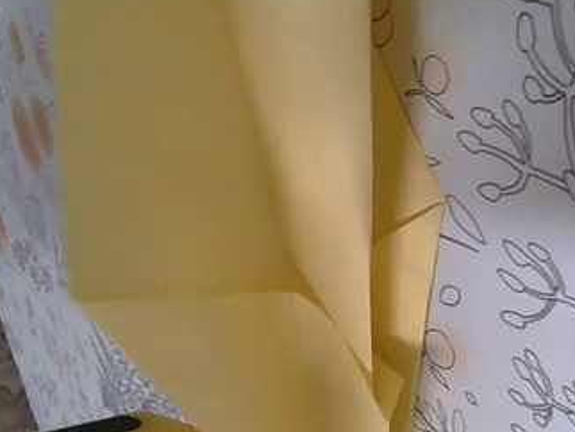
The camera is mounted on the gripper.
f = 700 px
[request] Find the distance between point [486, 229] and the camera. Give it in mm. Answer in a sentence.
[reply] Along the camera's viewing axis, point [486, 229] is 119 mm out.
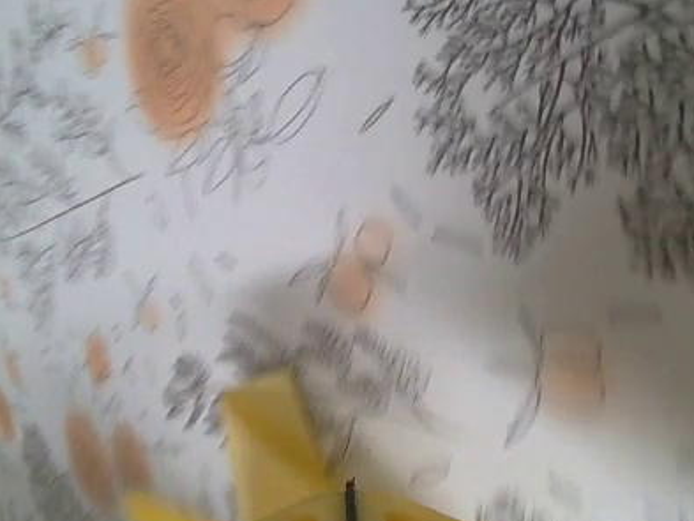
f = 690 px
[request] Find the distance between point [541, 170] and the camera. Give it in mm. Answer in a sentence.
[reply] Along the camera's viewing axis, point [541, 170] is 101 mm out.
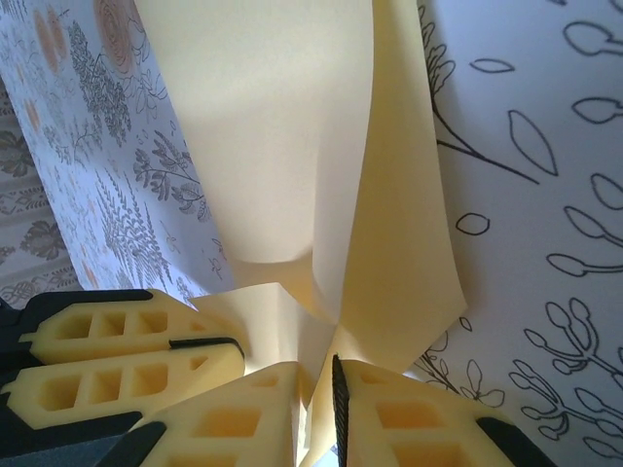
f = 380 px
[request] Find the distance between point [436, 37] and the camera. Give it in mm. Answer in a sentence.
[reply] Along the camera's viewing axis, point [436, 37] is 62 mm out.
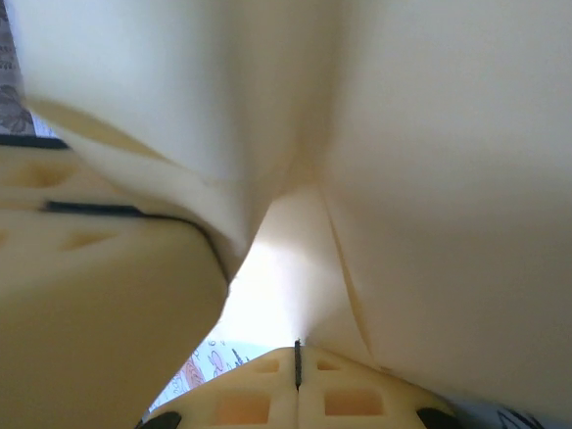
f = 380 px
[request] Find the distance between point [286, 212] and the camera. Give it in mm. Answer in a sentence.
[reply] Along the camera's viewing axis, point [286, 212] is 92 mm out.
